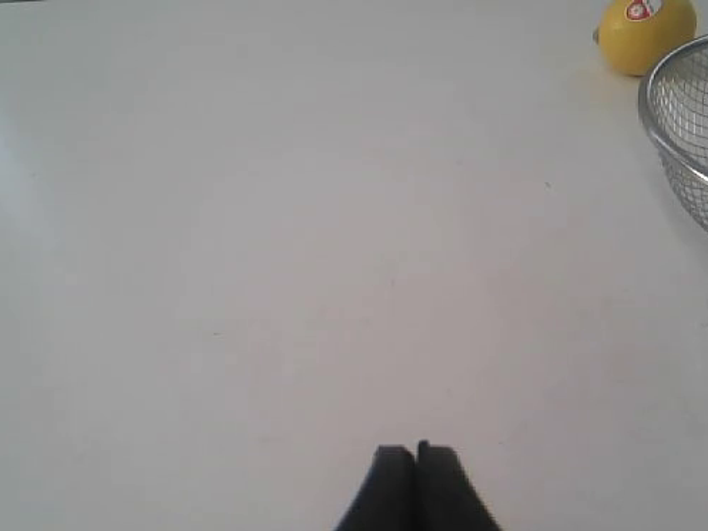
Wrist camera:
### Is a rightward move of the lemon at column 646, row 29 required to bring it in line with the stationary gripper? Answer in JSON.
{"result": false}

### In this photo, is the gripper on the left or the right side of the basket at column 707, row 177? Answer in JSON.
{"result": "left"}

### When the lemon at column 646, row 29 is moved over to the basket at column 707, row 177, does it end up farther from the camera or closer to it? Answer in JSON.
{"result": "closer"}

### To drag the lemon at column 646, row 29 across to the basket at column 707, row 177, does it go up or down in the image? Answer in JSON.
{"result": "down"}

